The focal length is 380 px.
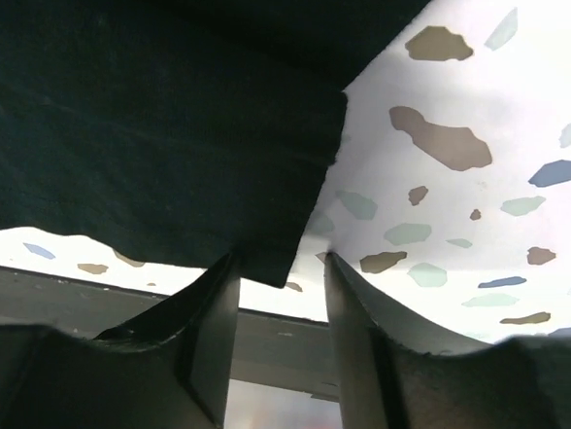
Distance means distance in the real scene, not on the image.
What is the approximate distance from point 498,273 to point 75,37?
0.15 metres

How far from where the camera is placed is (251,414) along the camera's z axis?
1.198 feet

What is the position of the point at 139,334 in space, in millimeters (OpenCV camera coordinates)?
(-28, 22, 71)

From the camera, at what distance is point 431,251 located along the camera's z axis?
0.13 m

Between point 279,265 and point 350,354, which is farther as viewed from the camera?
point 279,265

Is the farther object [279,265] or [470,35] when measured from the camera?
[279,265]

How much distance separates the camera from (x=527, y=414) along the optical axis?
0.03 meters

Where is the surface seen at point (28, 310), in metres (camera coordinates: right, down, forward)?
(-0.166, 0.062, 0.243)

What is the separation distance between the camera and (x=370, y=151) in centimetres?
10.3

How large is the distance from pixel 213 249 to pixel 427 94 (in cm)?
9.5

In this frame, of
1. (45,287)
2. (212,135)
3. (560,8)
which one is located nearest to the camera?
(560,8)

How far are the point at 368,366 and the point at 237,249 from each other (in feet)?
0.27

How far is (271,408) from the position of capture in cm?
33.5

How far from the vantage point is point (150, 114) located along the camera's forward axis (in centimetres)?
9.4

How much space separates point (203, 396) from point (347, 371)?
35mm

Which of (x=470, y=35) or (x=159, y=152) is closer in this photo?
(x=470, y=35)

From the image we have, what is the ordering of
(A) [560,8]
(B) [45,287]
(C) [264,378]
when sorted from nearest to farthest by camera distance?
(A) [560,8], (B) [45,287], (C) [264,378]

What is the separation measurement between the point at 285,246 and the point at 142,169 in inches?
2.19

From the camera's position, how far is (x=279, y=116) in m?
0.09

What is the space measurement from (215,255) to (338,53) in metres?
0.10

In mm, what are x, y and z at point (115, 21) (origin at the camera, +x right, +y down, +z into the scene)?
(-35, -40, 78)

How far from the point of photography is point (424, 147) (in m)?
0.10

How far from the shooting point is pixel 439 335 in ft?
0.24
